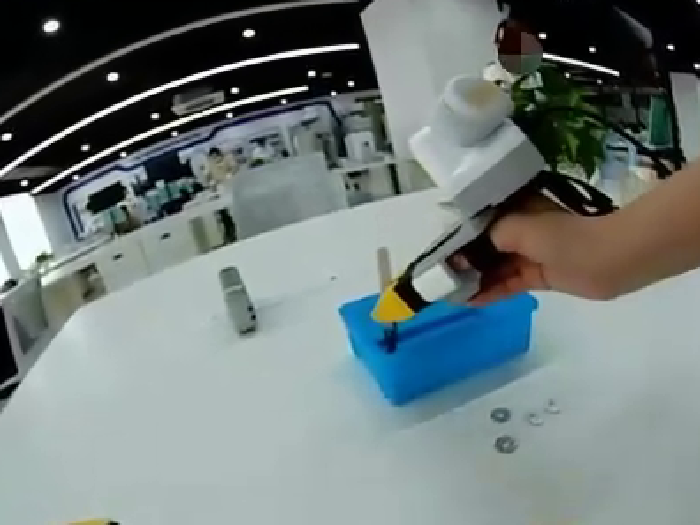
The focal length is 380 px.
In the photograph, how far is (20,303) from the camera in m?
1.249

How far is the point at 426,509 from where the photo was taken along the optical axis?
0.644ft

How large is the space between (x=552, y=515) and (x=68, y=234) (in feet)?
22.003

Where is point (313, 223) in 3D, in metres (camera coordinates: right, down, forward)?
(-0.104, -0.115, 1.086)

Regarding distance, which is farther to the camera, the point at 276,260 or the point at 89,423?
the point at 276,260

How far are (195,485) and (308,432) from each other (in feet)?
0.358

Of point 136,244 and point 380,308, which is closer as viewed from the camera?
point 380,308

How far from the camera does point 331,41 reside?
4670 millimetres

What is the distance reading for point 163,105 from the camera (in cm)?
501.9

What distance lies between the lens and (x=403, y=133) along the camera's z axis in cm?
377.2

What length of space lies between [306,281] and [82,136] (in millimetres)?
6104

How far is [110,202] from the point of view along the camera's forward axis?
15.296 ft

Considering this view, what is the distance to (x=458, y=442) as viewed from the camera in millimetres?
247

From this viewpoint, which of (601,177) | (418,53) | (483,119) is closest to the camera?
(483,119)

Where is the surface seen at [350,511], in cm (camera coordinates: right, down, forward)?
(0.3, 16.3, 20.6)

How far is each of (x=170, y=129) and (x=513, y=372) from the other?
238.78 inches

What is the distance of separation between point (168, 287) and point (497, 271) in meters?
0.795

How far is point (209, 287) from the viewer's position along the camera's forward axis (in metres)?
0.744

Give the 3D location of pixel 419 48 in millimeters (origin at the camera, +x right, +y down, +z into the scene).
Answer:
(642, -1984, 2961)

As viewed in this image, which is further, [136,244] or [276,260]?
[136,244]

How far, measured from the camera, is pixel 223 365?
0.427 meters

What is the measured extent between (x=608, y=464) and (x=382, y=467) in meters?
0.172

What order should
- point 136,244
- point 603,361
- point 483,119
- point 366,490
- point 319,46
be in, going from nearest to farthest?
1. point 483,119
2. point 366,490
3. point 603,361
4. point 136,244
5. point 319,46
